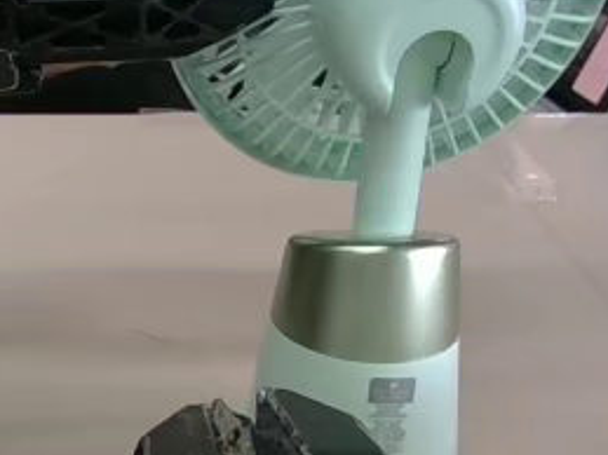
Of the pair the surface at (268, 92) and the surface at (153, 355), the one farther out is the surface at (153, 355).
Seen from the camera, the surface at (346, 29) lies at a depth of 0.260m.
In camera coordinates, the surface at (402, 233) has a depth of 0.297m.
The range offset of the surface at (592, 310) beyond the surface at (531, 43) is 0.178m.
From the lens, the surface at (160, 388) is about 0.382m away.
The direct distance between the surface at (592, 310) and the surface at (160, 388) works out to 0.222m.
